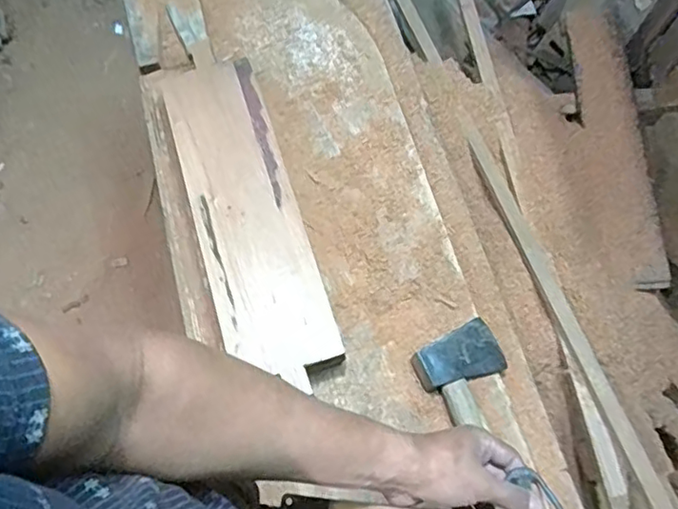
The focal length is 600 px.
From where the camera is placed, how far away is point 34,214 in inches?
62.48

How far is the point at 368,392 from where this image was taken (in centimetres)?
76.2

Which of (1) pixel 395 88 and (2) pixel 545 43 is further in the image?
(2) pixel 545 43

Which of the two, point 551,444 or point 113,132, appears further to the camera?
point 113,132

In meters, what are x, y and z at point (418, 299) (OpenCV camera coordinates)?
(0.106, 0.060, 0.802)

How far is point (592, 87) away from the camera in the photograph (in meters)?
1.040

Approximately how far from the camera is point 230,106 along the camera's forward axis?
858mm

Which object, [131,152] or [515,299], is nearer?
[515,299]

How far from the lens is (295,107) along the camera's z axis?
36.14 inches

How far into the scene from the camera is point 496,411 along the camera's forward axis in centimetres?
75.0

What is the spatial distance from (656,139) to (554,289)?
1.099m

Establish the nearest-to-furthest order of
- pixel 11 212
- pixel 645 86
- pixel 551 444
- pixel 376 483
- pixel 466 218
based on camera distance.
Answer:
pixel 376 483 → pixel 551 444 → pixel 466 218 → pixel 645 86 → pixel 11 212

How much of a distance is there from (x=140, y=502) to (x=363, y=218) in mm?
561

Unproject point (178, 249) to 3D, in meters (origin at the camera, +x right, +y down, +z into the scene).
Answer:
(-0.224, -0.007, 0.839)

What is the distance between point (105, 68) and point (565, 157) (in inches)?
52.17

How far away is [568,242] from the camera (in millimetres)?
911

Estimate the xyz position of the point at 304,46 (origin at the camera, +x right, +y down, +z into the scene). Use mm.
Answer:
(-55, -330, 952)

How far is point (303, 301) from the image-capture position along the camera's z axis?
0.747 meters

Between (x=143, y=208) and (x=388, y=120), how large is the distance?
89.1 centimetres

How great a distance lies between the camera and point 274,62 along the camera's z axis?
942mm

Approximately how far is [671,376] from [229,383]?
87.6cm

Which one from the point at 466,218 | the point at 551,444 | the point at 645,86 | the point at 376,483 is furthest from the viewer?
the point at 645,86

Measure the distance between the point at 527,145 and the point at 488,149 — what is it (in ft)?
0.218
